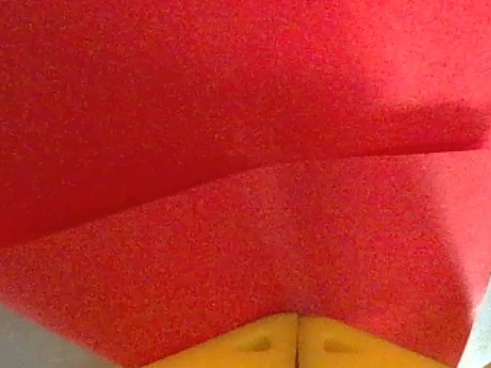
(1) What move in the plane normal to the approach direction makes the tool tip face the red sheet seen at (215, 26) head-on? Roughly is fine. Answer in a sentence.
Solution: Getting the TCP in line with the red sheet seen at (215, 26) takes 1 centimeter to the left and 5 centimeters up.
(2) How far away from the viewer does the red sheet seen at (215, 26) sit? Roughly is fine. Answer in a sentence.
Solution: In this image, the depth of the red sheet seen at (215, 26) is roughly 7 centimeters.
